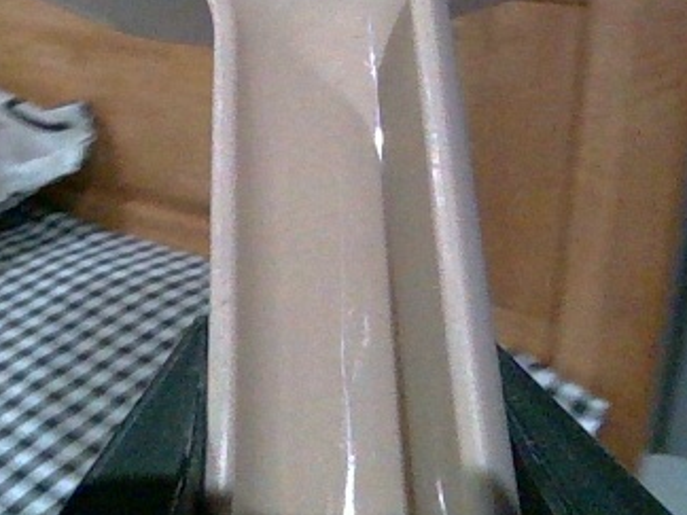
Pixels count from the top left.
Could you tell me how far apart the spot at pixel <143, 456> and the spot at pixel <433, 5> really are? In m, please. Somewhere around 0.057 metres.
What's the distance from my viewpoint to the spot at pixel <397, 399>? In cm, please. I'd say 9.2 centimetres.
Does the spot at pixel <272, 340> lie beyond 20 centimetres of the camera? no
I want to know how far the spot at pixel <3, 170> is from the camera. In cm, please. Around 73.5 centimetres.
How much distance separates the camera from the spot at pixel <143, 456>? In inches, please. Maybe 2.9 inches.
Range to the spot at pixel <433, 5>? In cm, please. 9.5 centimetres, roughly.
